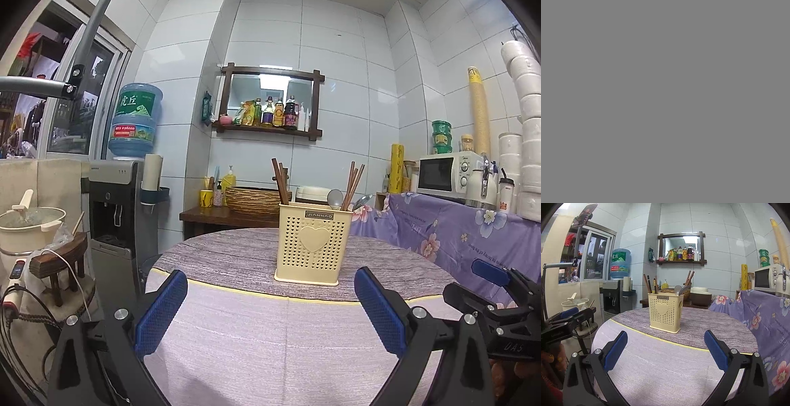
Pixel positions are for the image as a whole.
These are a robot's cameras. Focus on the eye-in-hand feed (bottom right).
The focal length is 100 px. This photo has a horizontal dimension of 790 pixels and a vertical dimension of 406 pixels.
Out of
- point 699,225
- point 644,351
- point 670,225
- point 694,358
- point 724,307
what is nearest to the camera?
point 694,358

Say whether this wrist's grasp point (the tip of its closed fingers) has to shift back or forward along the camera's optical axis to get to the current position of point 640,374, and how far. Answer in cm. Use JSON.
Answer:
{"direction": "forward", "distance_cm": 4.0}

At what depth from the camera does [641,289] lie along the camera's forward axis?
1.192 meters

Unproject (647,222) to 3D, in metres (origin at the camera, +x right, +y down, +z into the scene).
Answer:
(-0.268, -1.170, 1.001)

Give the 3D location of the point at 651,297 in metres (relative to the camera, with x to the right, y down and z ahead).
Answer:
(-0.059, -0.025, 0.394)

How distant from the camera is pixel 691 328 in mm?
423

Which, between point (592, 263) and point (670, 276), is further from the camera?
point (670, 276)

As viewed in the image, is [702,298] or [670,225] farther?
[670,225]

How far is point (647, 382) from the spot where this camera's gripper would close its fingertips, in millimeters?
135

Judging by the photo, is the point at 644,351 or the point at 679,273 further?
the point at 679,273

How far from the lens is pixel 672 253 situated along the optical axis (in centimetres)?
129.2

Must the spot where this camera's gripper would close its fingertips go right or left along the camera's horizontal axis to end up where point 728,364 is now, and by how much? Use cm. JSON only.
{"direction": "right", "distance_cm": 5.0}

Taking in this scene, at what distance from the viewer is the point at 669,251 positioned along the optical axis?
1313 mm

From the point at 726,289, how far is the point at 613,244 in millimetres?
1835

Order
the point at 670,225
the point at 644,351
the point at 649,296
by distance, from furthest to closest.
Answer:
the point at 670,225 > the point at 649,296 > the point at 644,351

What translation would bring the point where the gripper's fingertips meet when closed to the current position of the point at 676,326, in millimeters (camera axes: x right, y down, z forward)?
(40, 56, 247)

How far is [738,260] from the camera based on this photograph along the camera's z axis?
1042mm

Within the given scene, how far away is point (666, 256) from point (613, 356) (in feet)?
4.848

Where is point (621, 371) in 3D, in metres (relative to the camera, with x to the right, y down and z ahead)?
(-0.104, 0.159, 0.165)

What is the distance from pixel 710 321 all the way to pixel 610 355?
1.756 feet

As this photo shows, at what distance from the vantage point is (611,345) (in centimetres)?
7.4

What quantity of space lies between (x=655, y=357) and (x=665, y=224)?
191.6 cm

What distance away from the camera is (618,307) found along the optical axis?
103.8cm

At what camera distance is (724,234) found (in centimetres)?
102.2

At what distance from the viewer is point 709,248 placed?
117.0 centimetres

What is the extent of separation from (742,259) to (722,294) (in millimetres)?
685

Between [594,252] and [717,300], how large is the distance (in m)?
1.653
